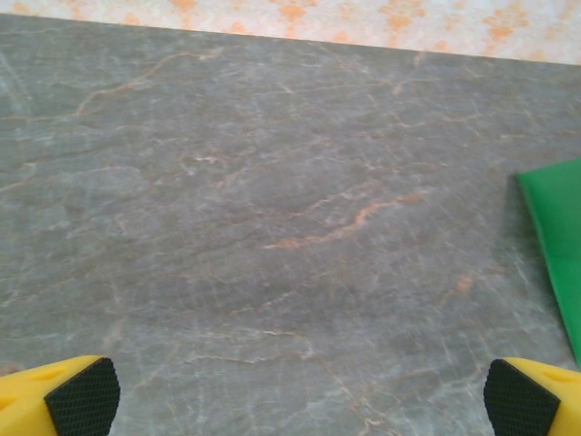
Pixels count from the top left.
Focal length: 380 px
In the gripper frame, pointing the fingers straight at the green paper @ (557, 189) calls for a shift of 0.258 m to the right and 0.054 m down.
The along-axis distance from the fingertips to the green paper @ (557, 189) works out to 0.299 m.
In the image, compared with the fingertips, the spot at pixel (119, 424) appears lower.
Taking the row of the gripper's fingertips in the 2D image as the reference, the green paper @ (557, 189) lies above it.
